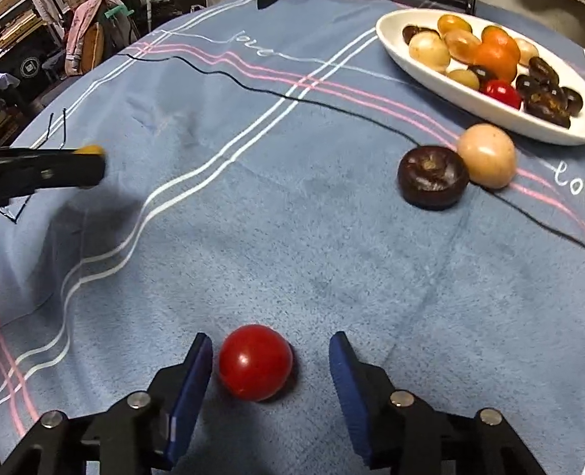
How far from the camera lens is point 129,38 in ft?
5.020

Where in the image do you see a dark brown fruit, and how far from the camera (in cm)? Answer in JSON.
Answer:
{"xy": [433, 177], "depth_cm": 15.8}

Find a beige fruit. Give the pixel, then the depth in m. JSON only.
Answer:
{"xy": [487, 155], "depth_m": 0.157}

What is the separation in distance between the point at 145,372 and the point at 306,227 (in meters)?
0.113

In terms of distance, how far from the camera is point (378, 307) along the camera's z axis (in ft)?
0.456

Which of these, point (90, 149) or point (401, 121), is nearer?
point (90, 149)

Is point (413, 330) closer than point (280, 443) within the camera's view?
No

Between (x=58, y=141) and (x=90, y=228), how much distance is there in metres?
0.200

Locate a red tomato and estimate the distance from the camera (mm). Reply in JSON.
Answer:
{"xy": [256, 362], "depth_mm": 109}

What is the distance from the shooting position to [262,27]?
1.162 feet

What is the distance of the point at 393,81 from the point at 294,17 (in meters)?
0.221

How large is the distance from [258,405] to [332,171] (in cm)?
14.0

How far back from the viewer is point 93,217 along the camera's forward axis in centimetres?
19.3

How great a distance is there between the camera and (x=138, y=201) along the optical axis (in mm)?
196

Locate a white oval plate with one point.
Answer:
(397, 46)

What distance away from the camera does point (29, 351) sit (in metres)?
0.137

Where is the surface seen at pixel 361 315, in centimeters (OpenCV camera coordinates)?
(3.2, 3.5, 13.8)

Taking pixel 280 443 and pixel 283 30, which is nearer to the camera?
pixel 280 443

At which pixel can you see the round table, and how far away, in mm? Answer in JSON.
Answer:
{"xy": [327, 245], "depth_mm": 163}

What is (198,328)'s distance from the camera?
0.140 meters

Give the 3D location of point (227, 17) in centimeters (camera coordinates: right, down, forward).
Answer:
(-9.8, -36.0, 40.3)

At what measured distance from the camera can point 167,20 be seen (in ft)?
4.175
